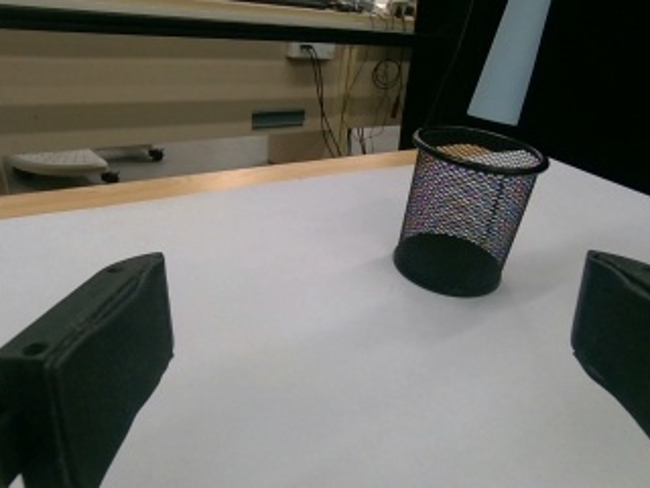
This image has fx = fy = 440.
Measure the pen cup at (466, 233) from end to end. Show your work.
Physical size ~ 12.6 cm
Edge pixels: (456, 296), (483, 131)
Size in the image = sqrt((483 - 456)**2 + (296 - 131)**2) = 167 px
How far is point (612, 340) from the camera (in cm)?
8.2
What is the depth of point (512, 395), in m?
0.23
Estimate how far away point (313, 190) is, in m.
0.46
